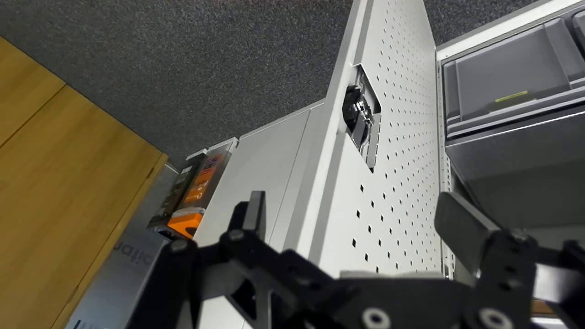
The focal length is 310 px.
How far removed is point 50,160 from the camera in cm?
208.0

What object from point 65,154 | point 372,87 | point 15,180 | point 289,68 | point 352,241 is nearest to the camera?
point 352,241

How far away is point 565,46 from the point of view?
1.008m

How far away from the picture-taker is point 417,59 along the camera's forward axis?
0.912 m

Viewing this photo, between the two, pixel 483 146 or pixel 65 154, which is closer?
pixel 483 146

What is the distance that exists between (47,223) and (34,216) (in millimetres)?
78

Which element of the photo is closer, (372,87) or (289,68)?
(372,87)

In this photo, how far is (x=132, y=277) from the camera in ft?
7.845

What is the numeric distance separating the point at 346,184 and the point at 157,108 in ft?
7.059

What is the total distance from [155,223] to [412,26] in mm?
1984

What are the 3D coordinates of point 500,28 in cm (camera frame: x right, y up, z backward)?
(82.4, 52.7, -121.2)

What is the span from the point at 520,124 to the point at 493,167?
0.191 metres

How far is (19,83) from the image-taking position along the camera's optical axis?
2.051m

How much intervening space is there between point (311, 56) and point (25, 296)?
2.110m

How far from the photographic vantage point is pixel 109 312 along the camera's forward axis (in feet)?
7.296

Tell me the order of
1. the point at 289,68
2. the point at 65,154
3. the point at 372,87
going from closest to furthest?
the point at 372,87 → the point at 289,68 → the point at 65,154

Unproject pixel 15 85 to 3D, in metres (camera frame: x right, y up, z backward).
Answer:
(-1.770, 0.510, -2.035)

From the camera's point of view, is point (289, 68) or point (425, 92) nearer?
point (425, 92)

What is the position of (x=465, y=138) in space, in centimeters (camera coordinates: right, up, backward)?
(59.0, 8.6, -103.9)

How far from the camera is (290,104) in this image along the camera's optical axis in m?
1.859

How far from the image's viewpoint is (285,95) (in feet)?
5.934

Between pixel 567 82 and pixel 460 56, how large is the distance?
17.17 inches

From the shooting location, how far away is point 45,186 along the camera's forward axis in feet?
6.622
